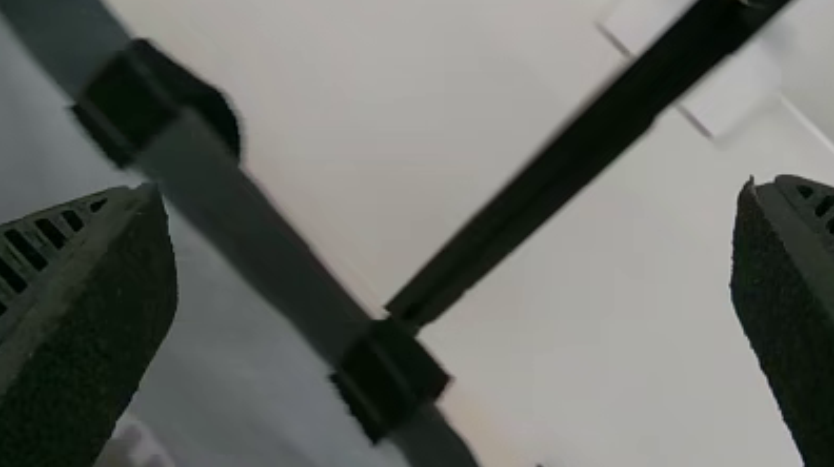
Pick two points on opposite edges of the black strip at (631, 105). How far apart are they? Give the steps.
Physical size ≈ 3.6 cm
Endpoints: (610, 84), (650, 125)
Size in the image = sqrt((650 - 610)^2 + (125 - 84)^2) = 57 px
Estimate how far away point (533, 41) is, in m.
0.549
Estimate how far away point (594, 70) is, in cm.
53.6
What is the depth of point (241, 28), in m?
0.669
